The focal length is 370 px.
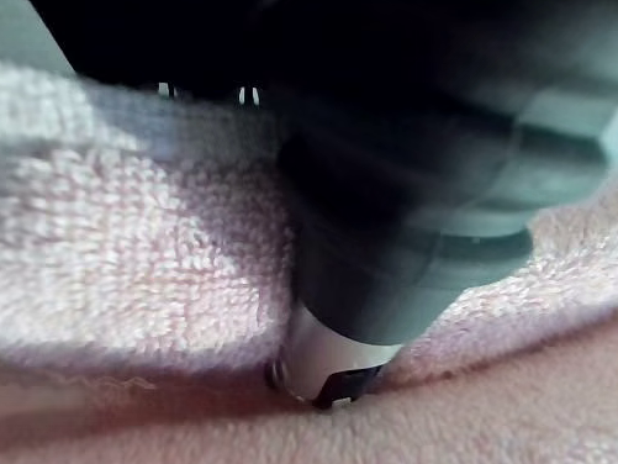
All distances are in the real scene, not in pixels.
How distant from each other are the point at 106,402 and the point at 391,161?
0.082 meters

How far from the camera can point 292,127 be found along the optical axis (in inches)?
3.06

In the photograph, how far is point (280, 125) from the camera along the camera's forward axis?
0.279ft

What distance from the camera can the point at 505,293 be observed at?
0.284 feet

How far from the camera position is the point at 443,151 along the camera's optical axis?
0.059 metres

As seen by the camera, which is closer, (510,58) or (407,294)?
(510,58)

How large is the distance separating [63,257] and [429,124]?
0.079 m

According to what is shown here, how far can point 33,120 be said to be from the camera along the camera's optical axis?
0.078 meters

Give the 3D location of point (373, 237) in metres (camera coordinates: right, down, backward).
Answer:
(0.012, 0.001, -0.070)

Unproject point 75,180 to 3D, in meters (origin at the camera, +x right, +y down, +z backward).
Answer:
(-0.051, -0.011, -0.080)

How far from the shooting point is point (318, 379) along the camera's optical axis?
2.98 inches

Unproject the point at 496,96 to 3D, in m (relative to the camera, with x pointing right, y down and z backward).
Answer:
(0.027, -0.020, -0.057)

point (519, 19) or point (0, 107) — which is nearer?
point (519, 19)

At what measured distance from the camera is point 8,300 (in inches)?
3.20

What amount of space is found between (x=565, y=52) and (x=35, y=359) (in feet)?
0.386

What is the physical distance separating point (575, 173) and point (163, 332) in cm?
8.2

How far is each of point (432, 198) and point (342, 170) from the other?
0.66 inches

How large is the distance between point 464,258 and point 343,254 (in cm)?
2.3

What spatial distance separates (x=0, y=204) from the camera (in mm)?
78

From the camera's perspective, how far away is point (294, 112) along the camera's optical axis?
0.236 feet

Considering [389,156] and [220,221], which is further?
[220,221]
